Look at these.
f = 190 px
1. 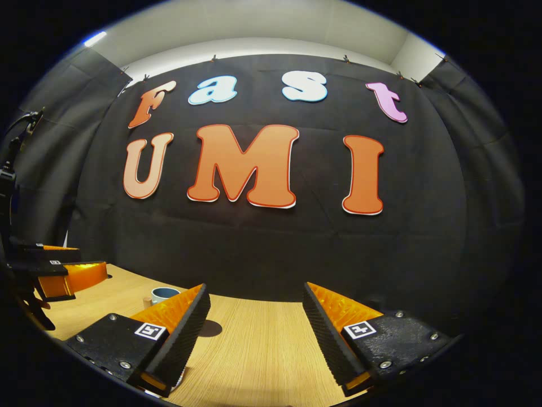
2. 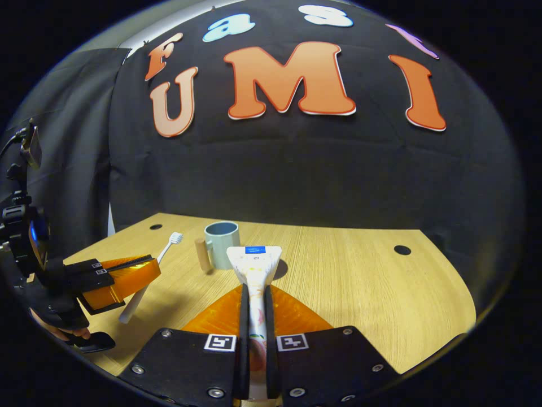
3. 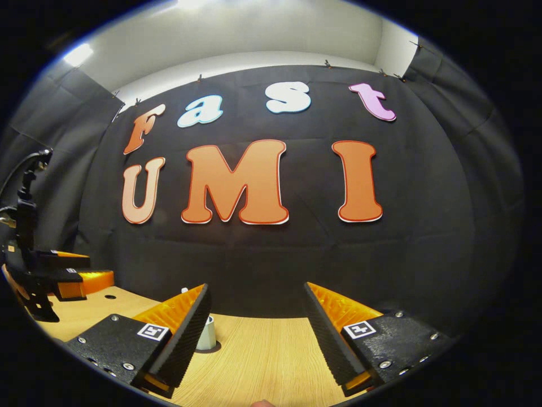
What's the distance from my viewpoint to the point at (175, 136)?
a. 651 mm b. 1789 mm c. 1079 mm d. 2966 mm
a
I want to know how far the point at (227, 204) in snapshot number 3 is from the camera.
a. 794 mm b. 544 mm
b
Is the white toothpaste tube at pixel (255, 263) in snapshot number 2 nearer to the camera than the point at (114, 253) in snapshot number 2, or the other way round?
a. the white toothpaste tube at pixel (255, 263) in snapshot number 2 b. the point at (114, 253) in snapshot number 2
a
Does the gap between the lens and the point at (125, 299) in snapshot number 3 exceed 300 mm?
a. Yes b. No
a
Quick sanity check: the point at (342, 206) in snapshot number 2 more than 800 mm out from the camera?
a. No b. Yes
a
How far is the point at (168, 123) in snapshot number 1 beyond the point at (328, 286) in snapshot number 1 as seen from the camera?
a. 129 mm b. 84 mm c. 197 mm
b
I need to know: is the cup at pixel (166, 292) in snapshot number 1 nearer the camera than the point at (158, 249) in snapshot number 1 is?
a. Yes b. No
a
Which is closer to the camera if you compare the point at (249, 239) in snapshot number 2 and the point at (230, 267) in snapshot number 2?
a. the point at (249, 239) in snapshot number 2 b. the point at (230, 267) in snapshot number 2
b
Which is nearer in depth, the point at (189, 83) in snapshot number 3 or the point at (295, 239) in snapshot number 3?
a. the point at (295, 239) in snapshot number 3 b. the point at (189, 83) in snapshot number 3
a
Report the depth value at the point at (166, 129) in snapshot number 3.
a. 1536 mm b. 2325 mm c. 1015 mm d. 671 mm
d
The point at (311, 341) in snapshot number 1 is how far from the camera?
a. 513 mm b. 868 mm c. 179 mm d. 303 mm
d
